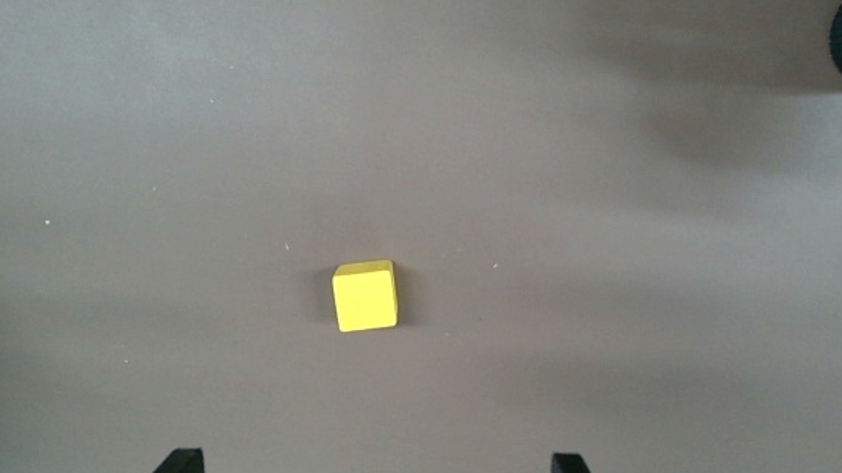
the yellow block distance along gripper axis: 13.3 inches
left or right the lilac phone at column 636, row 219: Can't see any lilac phone
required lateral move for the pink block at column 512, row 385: No pink block in this image
